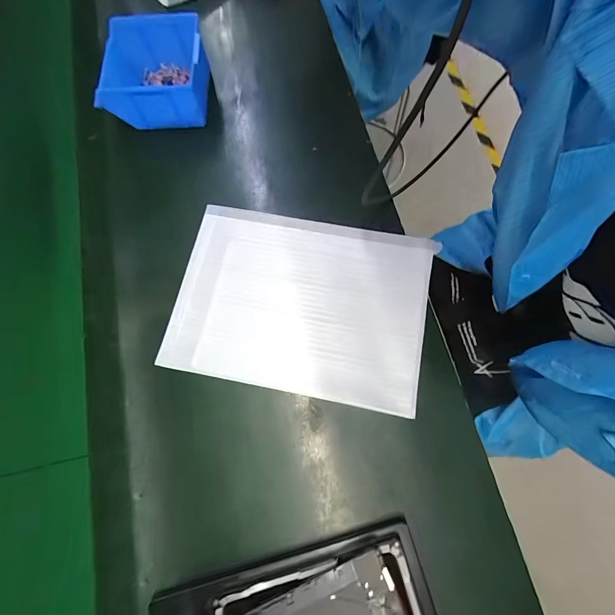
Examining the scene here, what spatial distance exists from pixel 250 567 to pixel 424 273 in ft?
1.12

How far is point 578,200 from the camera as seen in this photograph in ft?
0.64

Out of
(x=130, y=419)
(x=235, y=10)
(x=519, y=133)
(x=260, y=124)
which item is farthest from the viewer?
(x=235, y=10)

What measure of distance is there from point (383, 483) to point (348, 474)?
36 millimetres

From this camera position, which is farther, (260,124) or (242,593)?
(260,124)

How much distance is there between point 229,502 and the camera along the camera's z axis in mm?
299

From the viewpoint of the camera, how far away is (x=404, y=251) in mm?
365

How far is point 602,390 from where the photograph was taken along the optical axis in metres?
0.21

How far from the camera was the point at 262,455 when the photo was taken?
0.31 metres

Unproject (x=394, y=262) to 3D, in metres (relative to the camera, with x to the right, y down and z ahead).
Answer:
(0.102, -0.053, 0.363)

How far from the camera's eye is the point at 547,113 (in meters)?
0.20

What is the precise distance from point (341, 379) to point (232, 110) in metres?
0.40

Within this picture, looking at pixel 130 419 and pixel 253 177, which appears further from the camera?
pixel 253 177

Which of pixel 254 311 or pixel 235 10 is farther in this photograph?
pixel 235 10

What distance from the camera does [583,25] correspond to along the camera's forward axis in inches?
6.51

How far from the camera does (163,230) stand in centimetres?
43.3

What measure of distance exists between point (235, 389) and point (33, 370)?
11.77 inches

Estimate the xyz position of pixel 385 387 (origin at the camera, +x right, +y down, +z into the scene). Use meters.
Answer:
(0.081, 0.084, 0.323)

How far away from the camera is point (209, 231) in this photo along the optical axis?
378 mm

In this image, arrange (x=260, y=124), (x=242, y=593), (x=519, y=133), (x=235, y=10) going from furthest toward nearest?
(x=235, y=10)
(x=260, y=124)
(x=242, y=593)
(x=519, y=133)

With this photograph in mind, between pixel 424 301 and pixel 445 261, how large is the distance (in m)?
0.18

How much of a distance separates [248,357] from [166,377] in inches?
3.54

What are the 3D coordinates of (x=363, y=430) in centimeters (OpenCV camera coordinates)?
(5.8, 12.8, 32.0)
